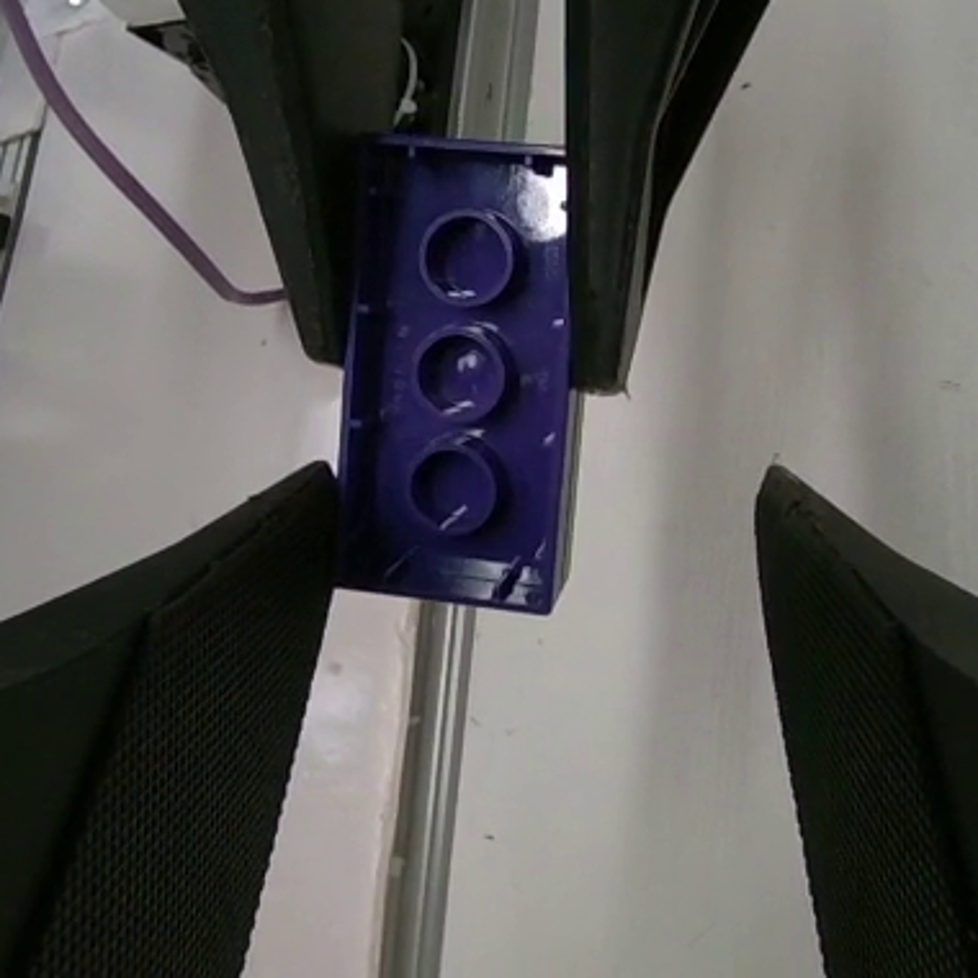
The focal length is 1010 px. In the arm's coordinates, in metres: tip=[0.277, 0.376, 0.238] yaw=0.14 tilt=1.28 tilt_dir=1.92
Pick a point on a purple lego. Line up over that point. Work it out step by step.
Purple lego: pixel (461, 405)
Spot straight below the gripper: (547, 487)
Gap right in the image ≈ -0.003 m
Gap up in the image ≈ 0.008 m
Image right, in the arm's axes = (cos(yaw), sin(yaw)) = (cos(0.14), sin(0.14)) = (0.990, 0.140)
Image up, in the arm's axes = (-sin(yaw), cos(yaw)) = (-0.140, 0.990)
Move = gap right × image right + gap up × image up = -0.003 × (0.990, 0.140) + 0.008 × (-0.140, 0.990) = (-0.004, 0.007) m
Goal = tip + move = (0.277, 0.376) + (-0.004, 0.007) = (0.273, 0.383) m
Length of the move = √((-0.004)² + 0.007²) = 0.008 m
Already lined up (within 0.02 m)? 0.008 < 0.02, so yes
